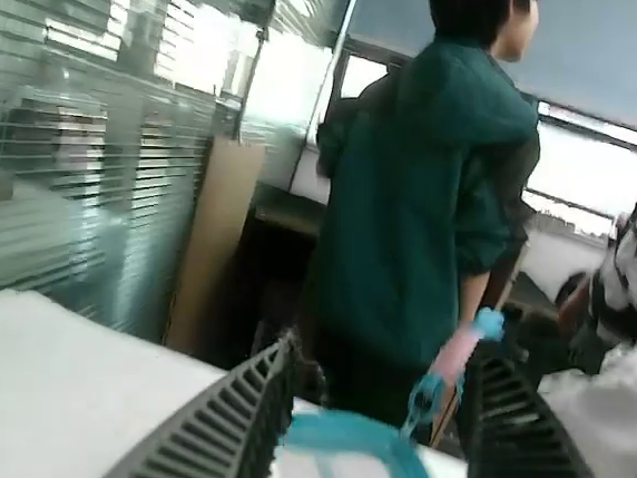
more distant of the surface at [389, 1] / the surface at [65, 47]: the surface at [389, 1]
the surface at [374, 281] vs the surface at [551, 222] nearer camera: the surface at [374, 281]
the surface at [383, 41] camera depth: 2.02 metres
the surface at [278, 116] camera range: 1.52 metres
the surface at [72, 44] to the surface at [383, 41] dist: 1.52 metres
